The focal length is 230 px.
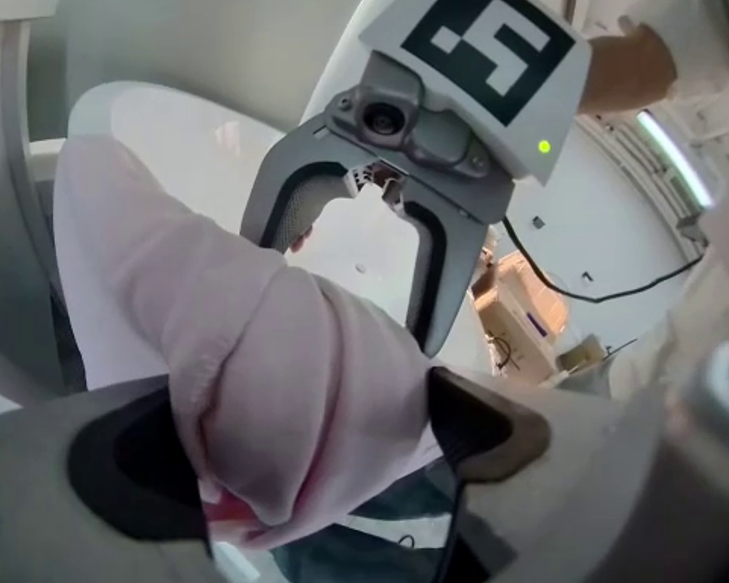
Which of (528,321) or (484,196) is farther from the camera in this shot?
(528,321)

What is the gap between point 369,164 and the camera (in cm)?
9.6

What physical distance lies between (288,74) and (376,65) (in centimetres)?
82.6

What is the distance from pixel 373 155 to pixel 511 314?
1.287m

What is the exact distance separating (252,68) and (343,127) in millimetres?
736

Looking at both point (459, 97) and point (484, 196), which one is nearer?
point (459, 97)

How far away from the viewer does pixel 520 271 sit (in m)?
1.403

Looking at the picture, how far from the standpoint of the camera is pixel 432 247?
10.9cm

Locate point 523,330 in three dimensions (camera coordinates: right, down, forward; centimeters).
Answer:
(82.0, 21.6, 110.2)

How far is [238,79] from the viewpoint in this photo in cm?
43.1

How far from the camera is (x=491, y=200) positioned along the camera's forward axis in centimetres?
9.6

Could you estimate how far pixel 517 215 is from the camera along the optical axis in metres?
3.203

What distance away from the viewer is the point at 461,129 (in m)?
0.076

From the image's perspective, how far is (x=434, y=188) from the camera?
3.76 inches

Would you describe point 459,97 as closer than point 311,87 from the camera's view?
Yes

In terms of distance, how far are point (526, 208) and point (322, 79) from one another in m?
3.642

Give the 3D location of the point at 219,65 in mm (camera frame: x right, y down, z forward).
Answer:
(-369, -605, 357)
